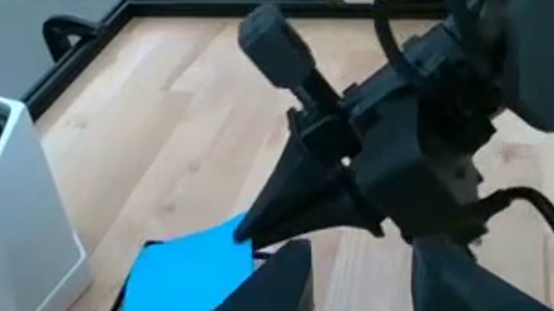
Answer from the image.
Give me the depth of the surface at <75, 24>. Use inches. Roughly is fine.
About 29 in.
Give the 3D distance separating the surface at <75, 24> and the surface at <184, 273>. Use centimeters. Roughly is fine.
About 49 cm.
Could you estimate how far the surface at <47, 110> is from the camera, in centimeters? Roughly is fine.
About 65 cm.
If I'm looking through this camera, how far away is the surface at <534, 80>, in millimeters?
About 205 mm.
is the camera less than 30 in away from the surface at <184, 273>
Yes.
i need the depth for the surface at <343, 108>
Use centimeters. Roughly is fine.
About 30 cm.
